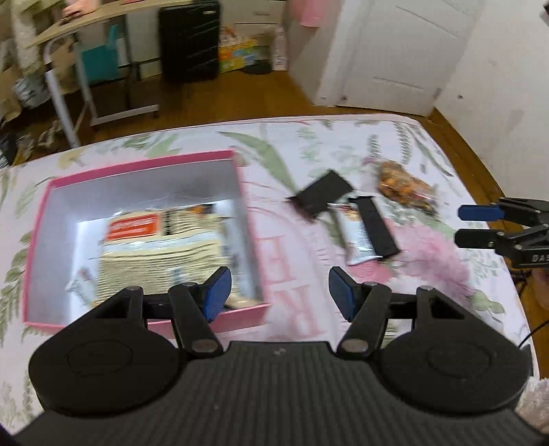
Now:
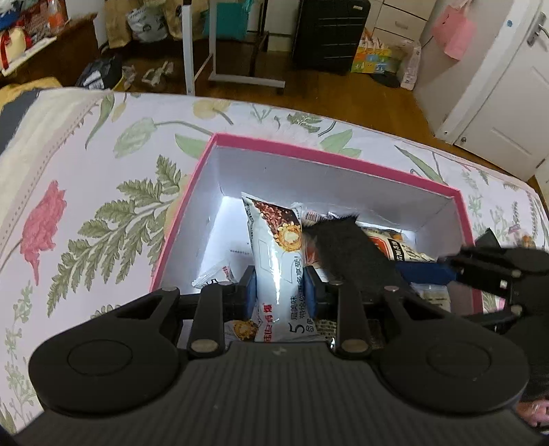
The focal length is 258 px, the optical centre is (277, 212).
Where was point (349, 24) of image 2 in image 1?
[205, 30]
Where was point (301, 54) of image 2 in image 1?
[170, 72]
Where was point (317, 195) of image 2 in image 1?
[130, 197]
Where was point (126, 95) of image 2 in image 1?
[16, 168]
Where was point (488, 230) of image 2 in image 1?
[329, 171]
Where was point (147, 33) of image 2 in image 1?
[34, 98]
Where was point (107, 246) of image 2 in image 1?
[22, 282]
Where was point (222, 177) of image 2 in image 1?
[74, 208]
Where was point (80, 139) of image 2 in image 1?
out of view
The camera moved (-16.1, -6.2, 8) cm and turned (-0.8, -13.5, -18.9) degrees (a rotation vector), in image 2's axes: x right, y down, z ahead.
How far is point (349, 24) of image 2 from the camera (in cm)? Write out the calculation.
Same point in image 1: (205, 30)
Lens distortion: too large to triangulate
Estimated depth ~ 104.2 cm
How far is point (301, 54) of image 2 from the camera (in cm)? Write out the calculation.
Same point in image 1: (170, 72)
Lens distortion: too large to triangulate
Estimated depth ~ 124.1 cm
